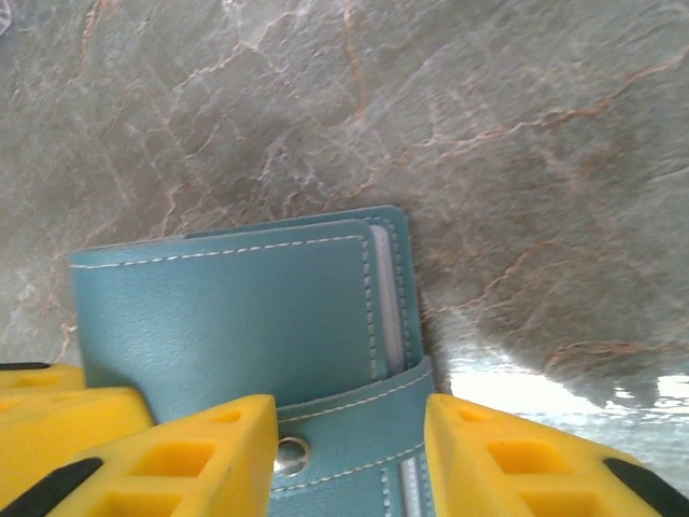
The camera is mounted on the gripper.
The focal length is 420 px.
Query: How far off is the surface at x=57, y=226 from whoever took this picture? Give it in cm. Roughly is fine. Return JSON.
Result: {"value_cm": 18}
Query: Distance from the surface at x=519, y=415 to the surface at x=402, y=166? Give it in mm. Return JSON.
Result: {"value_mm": 72}
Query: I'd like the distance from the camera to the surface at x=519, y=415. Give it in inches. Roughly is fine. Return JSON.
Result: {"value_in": 4}
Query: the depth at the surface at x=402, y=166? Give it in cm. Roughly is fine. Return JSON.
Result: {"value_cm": 11}
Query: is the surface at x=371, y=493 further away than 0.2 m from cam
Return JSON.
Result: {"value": false}
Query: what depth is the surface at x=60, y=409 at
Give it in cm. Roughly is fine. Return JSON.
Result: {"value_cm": 9}
